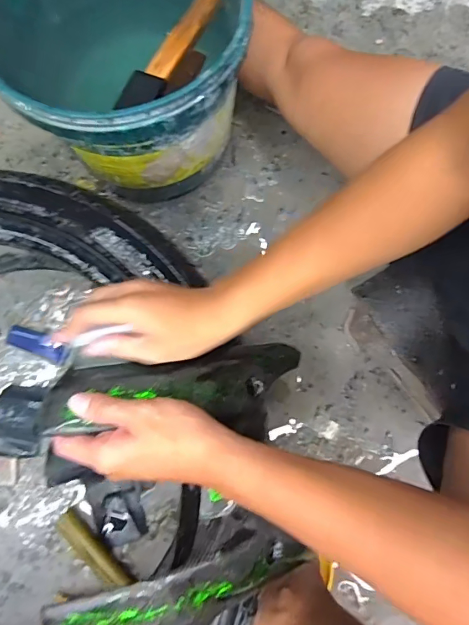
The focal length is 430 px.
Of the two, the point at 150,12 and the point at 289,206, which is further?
the point at 289,206

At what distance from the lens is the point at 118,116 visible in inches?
15.35

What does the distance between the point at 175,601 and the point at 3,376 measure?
0.469m

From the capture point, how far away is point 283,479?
312mm

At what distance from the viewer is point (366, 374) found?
0.688 m

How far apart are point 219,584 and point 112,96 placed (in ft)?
2.123

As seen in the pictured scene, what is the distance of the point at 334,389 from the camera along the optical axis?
69.0cm

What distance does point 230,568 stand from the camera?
0.374m

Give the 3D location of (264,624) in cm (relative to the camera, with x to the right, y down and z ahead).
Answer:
(3.3, 34.9, 56.5)

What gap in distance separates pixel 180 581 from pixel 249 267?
0.784ft

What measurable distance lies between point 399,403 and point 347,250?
431 mm

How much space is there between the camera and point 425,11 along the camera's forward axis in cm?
73.5

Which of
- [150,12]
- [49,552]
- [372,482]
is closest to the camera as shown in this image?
[372,482]

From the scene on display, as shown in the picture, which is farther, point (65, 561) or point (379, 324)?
point (65, 561)

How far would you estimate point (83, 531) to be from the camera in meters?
0.667

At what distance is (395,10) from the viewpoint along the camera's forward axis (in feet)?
2.414

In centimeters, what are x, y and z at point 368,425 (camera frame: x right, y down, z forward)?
(19.8, 15.9, 68.5)

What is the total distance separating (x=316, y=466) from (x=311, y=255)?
0.150 meters

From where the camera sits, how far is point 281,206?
2.312ft

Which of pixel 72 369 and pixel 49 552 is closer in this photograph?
pixel 72 369

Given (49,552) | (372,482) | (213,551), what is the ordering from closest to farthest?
1. (372,482)
2. (213,551)
3. (49,552)

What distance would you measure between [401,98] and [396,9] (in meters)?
0.481

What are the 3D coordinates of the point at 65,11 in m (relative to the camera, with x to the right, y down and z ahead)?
(-0.237, -0.422, 0.532)
